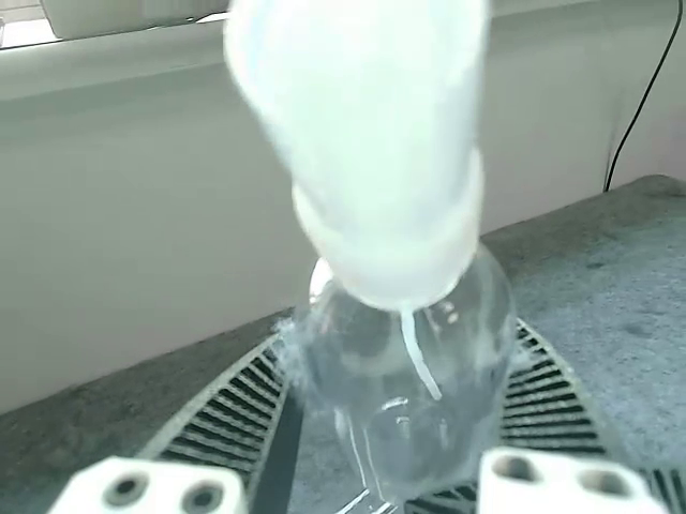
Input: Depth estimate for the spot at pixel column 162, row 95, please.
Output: 37.5 cm or so.
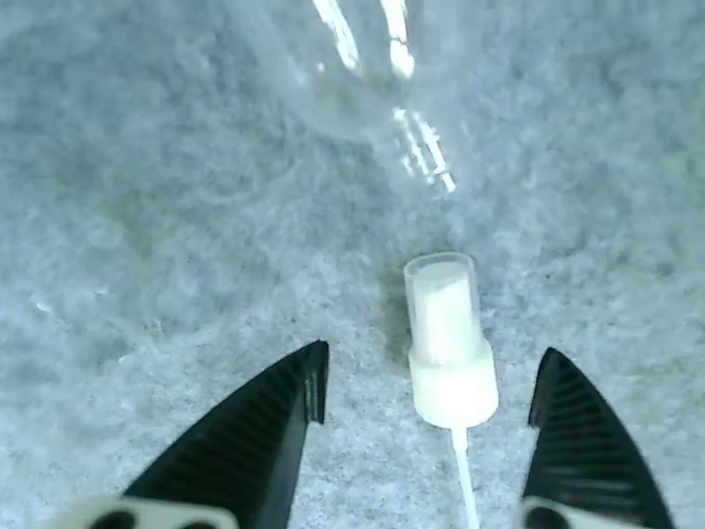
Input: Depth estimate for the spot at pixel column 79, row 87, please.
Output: 12.1 cm or so.
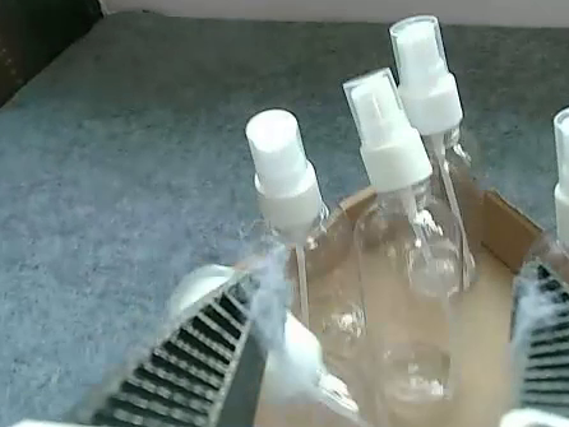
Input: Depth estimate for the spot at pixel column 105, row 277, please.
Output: 35.4 cm or so.
